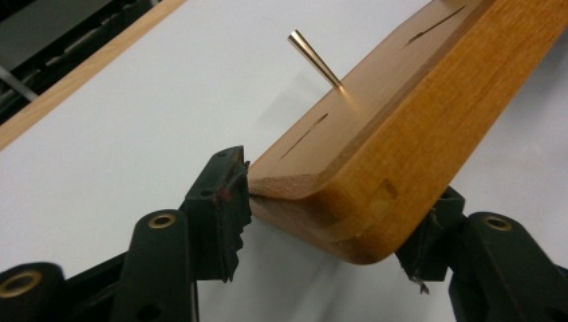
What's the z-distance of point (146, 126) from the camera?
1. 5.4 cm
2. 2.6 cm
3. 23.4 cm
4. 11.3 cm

3.

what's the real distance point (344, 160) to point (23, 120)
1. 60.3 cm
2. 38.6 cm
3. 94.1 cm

2.

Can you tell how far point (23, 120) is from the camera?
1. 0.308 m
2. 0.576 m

1.

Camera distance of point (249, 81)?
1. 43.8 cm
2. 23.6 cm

2.

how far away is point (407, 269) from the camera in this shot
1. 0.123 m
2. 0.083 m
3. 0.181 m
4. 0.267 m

2.

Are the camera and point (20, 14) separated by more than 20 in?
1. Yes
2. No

1.

